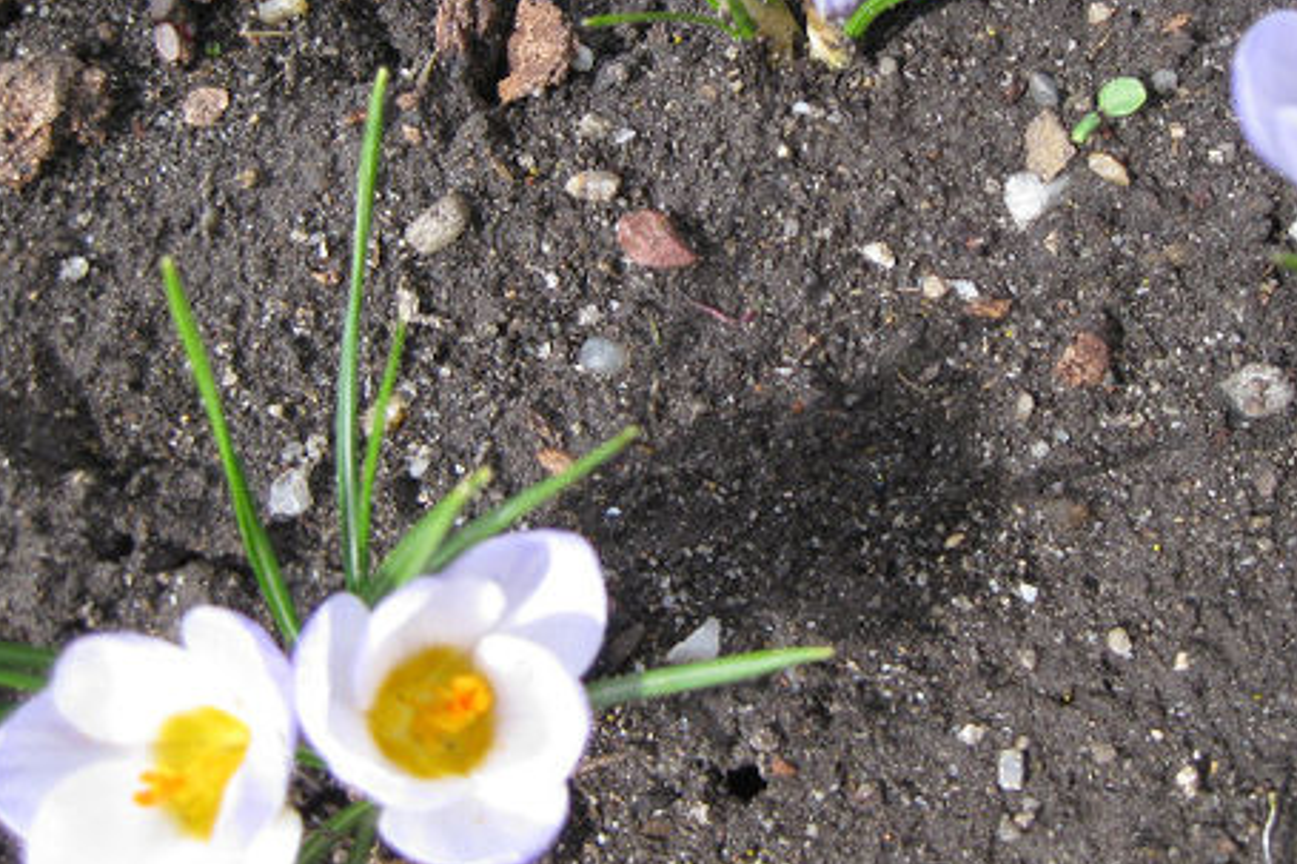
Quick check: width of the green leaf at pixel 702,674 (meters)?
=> ~0.003 meters.
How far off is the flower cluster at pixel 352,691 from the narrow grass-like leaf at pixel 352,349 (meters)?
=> ~0.053 meters.
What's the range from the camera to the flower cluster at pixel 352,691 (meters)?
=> ~0.259 meters.
